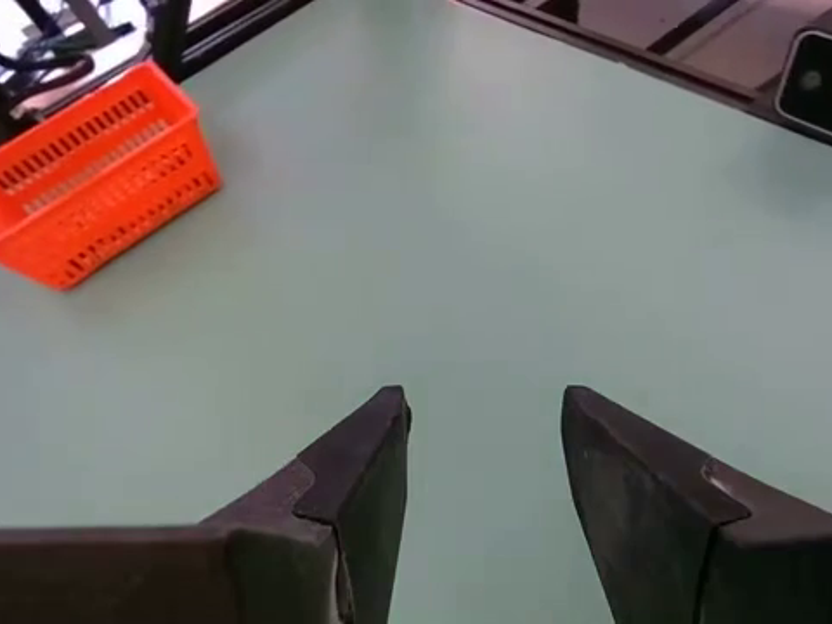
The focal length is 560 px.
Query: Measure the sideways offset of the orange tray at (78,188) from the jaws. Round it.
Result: 21 centimeters to the left
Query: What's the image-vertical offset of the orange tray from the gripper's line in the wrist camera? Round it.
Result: 2 centimeters up
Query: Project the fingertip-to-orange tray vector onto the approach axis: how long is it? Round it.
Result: 22 centimeters
